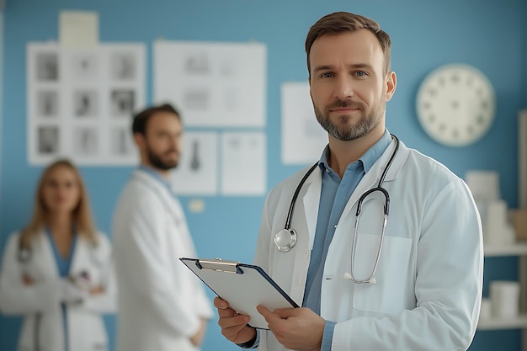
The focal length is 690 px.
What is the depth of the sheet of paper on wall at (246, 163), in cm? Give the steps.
Endpoints: (243, 131), (243, 196)
Real size ≈ 38.7 cm
Apparent size = 196 - 131 = 65 px
Depth = focal length × real size / apparent size = 690 × 38.7 / 65 = 410.8 cm
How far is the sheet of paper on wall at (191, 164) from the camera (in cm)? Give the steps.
Endpoints: (193, 131), (193, 195)
Real size ≈ 38.3 cm
Apparent size = 195 - 131 = 64 px
Depth = focal length × real size / apparent size = 690 × 38.3 / 64 = 412.9 cm
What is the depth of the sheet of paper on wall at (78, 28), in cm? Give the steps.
Endpoints: (58, 28), (98, 28)
Real size ≈ 23.4 cm
Apparent size = 98 - 58 = 40 px
Depth = focal length × real size / apparent size = 690 × 23.4 / 40 = 403.6 cm
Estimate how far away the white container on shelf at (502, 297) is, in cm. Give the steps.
Endpoints: (504, 280), (504, 318)
Real size ≈ 22.2 cm
Apparent size = 318 - 280 = 38 px
Depth = focal length × real size / apparent size = 690 × 22.2 / 38 = 403.1 cm
